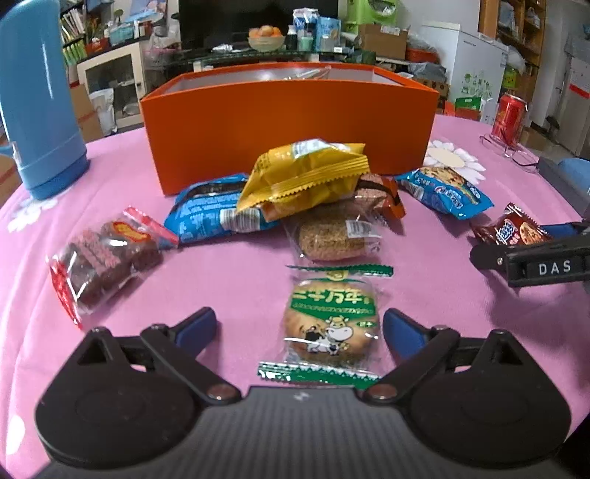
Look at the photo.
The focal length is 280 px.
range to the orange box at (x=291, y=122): 224 millimetres
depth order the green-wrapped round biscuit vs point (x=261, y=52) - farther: point (x=261, y=52)
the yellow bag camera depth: 160 millimetres
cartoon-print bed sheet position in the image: not in frame
